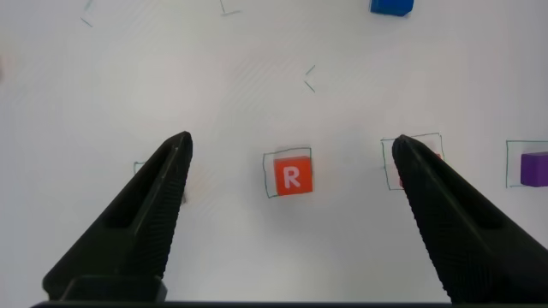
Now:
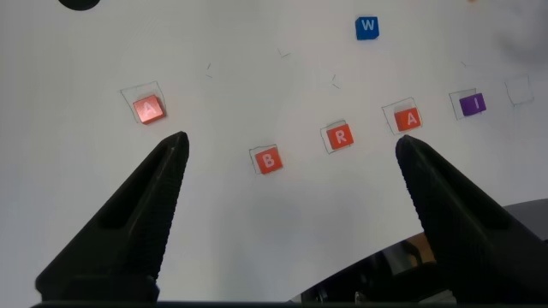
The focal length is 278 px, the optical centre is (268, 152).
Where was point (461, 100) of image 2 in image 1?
[526, 156]
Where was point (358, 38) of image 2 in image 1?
[373, 9]
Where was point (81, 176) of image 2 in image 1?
out of view
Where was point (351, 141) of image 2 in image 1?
[310, 189]
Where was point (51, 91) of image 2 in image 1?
out of view
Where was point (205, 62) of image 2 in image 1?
out of view
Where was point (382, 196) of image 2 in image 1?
[343, 281]
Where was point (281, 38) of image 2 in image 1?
out of view
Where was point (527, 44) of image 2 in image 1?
out of view
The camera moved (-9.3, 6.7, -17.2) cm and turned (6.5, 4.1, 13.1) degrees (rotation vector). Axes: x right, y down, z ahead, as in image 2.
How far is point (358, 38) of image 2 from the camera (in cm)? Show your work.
In image 1: (373, 9)
Lens distortion: small
Without the rotation = (373, 9) rotated by (-6.5, -4.1, -13.1) degrees = (317, 33)
Parallax in x = 317 - 358 = -41 px
Pixels from centre = 317 - 268 = 49 px
Depth = (focal length * move right - pixels from centre * move ahead) / parallax = (278 * (-9.3) - 49 * (-17.2)) / (-41) = (-2585.4 - (-842.8)) / (-41) = -1742.6 / (-41) = 42.5 cm
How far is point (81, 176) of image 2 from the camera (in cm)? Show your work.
In image 1: out of view, so can't triangulate
Depth by eye: about 35.6 cm
